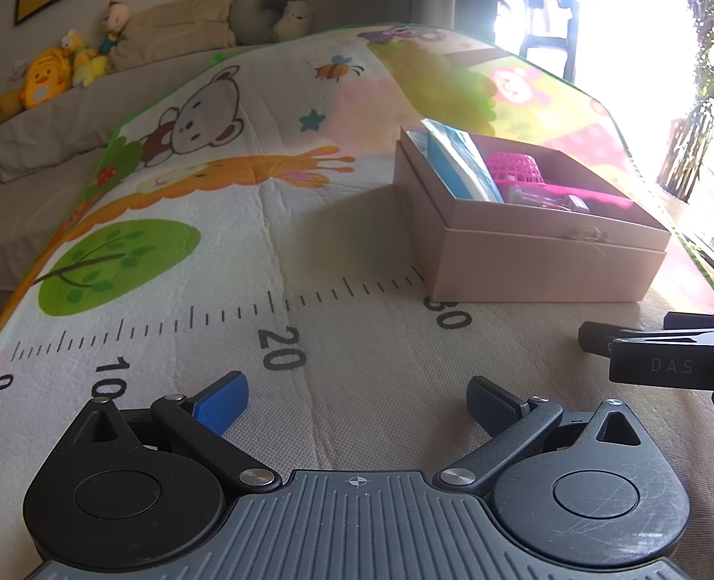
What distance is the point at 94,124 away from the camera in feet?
2.807

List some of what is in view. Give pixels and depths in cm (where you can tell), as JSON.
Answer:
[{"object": "blue-and-white packet", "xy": [461, 164], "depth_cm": 21.0}, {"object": "upturned pink mesh basket", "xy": [515, 168]}, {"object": "open beige cardboard box", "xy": [529, 268], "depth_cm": 19.2}]

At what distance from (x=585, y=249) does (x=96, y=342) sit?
315mm

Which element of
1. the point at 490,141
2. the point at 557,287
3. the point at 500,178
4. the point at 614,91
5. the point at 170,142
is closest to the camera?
the point at 557,287

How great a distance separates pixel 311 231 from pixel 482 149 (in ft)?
0.671

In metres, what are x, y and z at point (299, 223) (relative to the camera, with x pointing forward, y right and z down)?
(0.283, -0.048, -0.057)

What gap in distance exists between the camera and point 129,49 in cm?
75.9

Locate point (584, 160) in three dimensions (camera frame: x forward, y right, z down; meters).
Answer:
(0.400, 0.341, -0.196)

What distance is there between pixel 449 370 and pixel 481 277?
0.063m

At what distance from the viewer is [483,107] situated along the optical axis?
1.490 ft

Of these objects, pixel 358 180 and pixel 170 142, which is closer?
pixel 358 180

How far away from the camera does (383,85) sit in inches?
18.81

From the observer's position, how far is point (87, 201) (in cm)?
51.4

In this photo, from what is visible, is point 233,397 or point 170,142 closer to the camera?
point 233,397

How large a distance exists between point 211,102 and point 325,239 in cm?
52.5

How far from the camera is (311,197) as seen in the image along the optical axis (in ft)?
1.058

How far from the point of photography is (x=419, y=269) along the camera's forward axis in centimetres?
23.7

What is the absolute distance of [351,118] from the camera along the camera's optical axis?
48.9 centimetres
